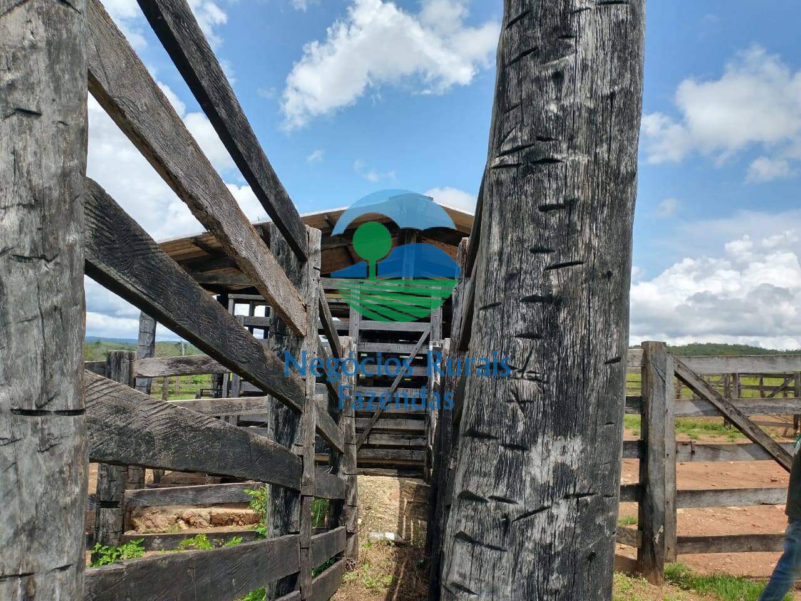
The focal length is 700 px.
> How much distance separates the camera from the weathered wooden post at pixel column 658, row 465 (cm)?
491
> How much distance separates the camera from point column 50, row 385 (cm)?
220
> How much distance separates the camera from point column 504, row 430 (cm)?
249
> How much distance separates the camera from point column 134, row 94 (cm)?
249
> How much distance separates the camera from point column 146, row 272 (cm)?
251
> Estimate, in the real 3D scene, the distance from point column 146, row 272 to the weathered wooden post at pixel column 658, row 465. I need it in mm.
3862
